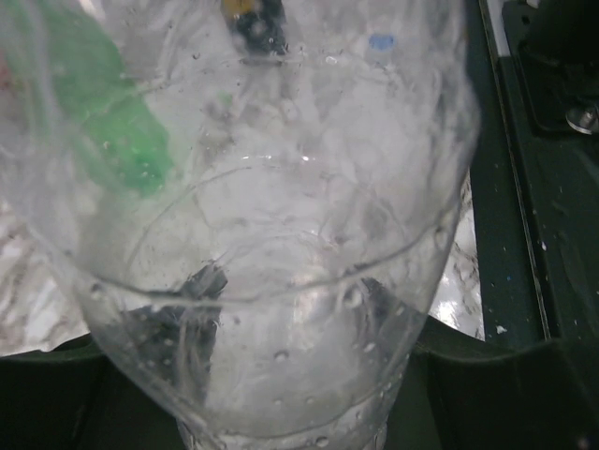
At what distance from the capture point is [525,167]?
0.260m

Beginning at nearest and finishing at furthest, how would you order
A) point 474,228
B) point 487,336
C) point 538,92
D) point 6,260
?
point 487,336 < point 474,228 < point 6,260 < point 538,92

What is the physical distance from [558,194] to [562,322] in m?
0.092

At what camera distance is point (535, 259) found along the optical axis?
0.224 metres

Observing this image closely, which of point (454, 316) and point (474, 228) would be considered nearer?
point (454, 316)

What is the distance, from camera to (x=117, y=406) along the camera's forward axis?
2.60 inches

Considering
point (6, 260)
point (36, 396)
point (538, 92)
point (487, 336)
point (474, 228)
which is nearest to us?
point (36, 396)

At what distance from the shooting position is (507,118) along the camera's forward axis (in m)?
0.295

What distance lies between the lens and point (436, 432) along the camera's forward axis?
0.209 feet

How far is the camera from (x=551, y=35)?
283 millimetres

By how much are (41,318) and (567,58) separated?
16.73 inches

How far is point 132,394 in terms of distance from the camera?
0.072 m

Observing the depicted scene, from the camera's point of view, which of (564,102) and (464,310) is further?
(564,102)

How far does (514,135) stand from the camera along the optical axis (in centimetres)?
28.0

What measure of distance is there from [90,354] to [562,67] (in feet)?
1.206

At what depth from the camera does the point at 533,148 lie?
0.267 metres

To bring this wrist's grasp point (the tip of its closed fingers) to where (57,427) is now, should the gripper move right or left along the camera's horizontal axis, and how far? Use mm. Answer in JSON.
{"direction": "left", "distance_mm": 31}

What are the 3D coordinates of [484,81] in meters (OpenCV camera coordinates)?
(0.163, -0.132, 0.324)

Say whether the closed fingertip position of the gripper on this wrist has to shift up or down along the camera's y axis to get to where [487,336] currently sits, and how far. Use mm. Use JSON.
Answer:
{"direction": "down", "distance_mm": 39}

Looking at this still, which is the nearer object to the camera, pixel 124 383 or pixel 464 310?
pixel 124 383

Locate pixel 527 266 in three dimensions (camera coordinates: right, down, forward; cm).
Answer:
(13.8, 2.3, 22.3)

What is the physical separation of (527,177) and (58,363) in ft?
0.935

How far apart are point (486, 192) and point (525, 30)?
7.86 inches

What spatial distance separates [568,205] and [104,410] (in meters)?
0.275

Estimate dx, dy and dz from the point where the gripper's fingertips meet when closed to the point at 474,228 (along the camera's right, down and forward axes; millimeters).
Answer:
(118, -20, 87)

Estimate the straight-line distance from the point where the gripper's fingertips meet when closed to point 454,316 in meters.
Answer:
0.110

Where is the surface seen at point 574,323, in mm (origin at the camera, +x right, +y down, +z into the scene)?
(147, 51, 195)
